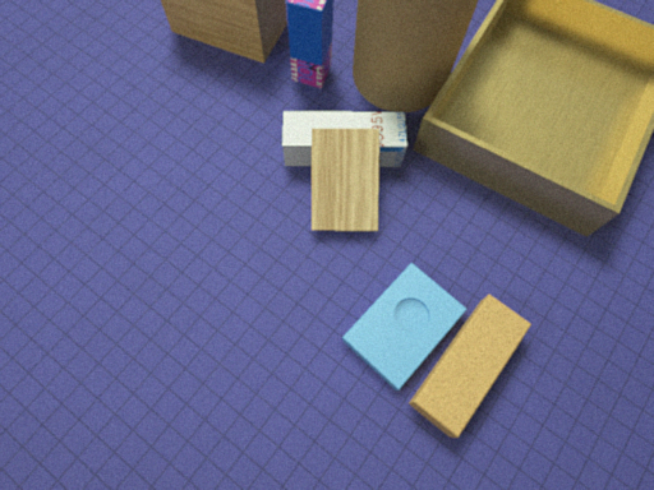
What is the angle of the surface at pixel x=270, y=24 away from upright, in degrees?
0°.
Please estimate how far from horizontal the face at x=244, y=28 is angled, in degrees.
90°.
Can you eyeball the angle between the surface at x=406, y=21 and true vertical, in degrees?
0°.
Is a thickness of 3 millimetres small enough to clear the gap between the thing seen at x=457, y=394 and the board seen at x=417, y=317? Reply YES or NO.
YES.
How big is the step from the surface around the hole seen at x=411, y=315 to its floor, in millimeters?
3 millimetres.
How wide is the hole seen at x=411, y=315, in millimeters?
25 millimetres.
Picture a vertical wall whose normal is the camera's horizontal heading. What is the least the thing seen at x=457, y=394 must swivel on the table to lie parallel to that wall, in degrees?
51°.
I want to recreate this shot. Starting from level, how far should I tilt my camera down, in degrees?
68°.
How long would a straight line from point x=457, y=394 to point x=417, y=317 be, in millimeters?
58 millimetres.
